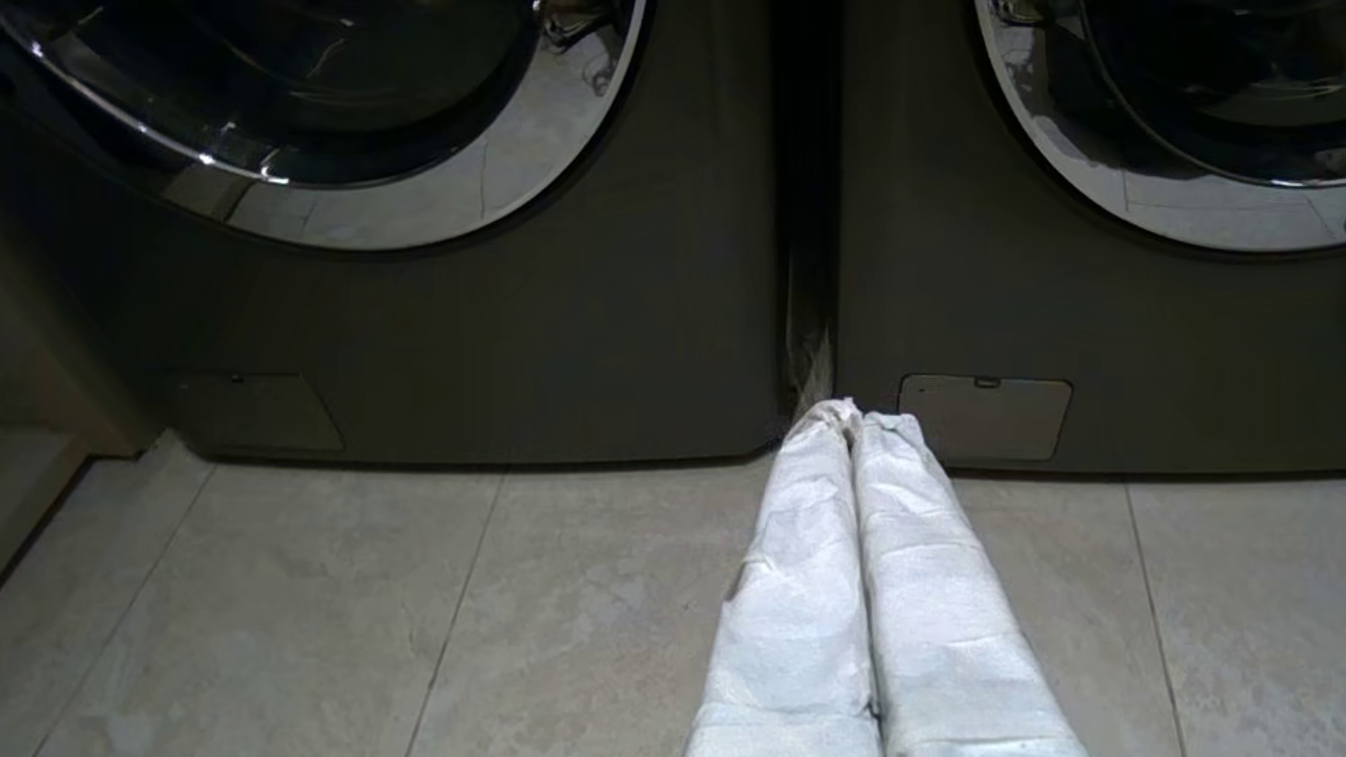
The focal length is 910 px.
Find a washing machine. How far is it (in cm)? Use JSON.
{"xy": [389, 209], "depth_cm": 74.5}
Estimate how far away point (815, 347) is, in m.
0.980
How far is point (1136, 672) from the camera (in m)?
0.831
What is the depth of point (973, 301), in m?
0.800
